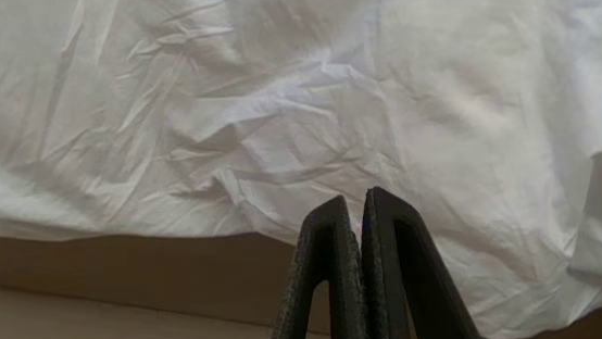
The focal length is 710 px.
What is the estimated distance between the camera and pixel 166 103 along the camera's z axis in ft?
1.84

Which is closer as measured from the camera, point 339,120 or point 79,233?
point 339,120

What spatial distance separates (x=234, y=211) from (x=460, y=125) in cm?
21.2

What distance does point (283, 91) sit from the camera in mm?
497

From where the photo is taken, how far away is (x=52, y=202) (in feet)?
1.93

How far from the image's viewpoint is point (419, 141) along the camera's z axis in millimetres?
454

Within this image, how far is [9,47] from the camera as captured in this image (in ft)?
1.75

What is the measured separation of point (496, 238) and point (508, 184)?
1.39 inches

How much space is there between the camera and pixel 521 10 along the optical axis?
0.44 metres

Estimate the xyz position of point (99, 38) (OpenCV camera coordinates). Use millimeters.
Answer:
(-150, -95, 539)

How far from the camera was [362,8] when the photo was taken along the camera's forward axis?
452 mm

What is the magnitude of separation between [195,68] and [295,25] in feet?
0.31

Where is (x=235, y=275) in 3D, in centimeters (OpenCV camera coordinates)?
(-8.1, 12.8, 85.0)

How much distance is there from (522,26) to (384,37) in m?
0.08

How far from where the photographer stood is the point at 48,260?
0.90 meters

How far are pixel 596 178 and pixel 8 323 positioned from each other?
2.501 feet

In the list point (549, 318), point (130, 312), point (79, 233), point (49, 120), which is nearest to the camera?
point (549, 318)

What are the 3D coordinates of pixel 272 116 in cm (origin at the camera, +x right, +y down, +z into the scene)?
(-2.1, -3.5, 50.2)

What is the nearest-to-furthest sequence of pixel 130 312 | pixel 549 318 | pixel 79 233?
pixel 549 318
pixel 79 233
pixel 130 312

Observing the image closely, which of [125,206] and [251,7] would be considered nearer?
[251,7]

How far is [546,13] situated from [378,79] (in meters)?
0.11

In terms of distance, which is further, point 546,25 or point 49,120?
point 49,120

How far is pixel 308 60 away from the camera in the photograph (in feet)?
1.59
